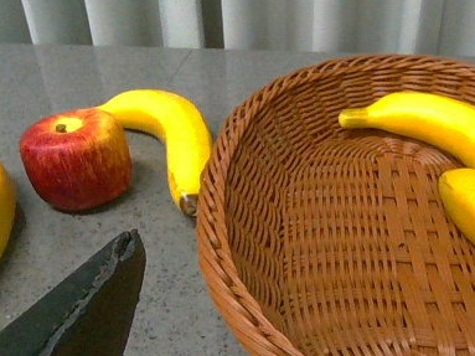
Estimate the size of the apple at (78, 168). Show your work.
Actual size ~ 7.2 cm
Opposite edges: (64, 113), (89, 207)
Size in pixels = sqrt((89 - 64)**2 + (207 - 113)**2) = 97 px
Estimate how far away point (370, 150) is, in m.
0.401
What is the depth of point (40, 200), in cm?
36.3
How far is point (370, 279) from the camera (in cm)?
28.8
